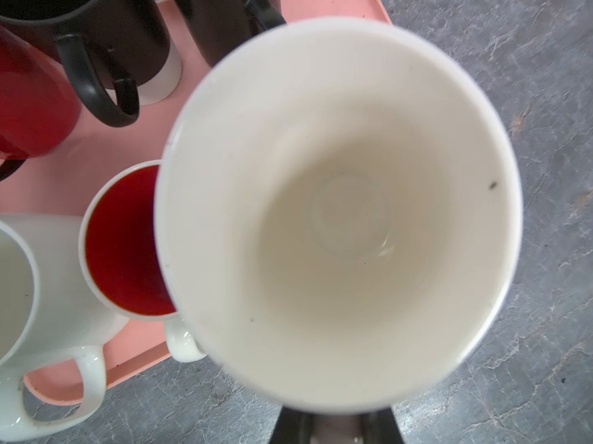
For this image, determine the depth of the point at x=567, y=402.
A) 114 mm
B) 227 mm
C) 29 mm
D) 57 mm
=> B
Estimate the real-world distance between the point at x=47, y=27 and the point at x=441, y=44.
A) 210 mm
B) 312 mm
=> B
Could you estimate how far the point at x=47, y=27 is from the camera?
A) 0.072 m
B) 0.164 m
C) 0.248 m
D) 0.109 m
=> B
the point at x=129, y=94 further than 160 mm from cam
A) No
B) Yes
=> B
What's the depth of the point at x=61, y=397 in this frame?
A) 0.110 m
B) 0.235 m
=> B
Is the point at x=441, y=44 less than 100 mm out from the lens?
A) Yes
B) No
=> B
